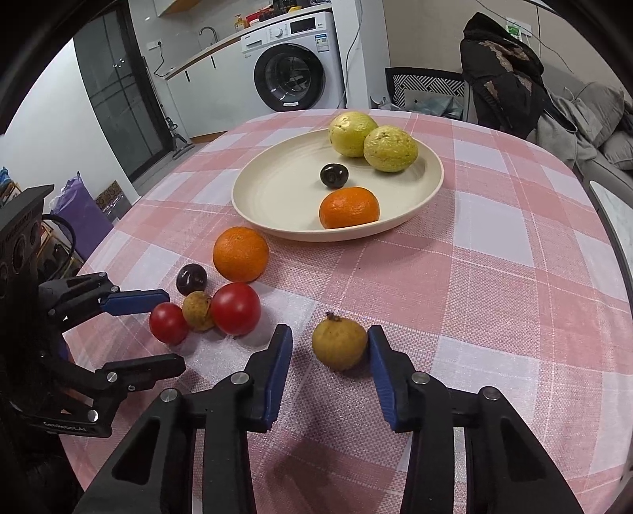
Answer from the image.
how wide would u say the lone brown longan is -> 27 mm, roughly.
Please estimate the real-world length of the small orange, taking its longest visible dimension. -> Maybe 41 mm.
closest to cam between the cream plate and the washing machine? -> That would be the cream plate.
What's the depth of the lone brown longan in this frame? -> The depth is 107 mm.
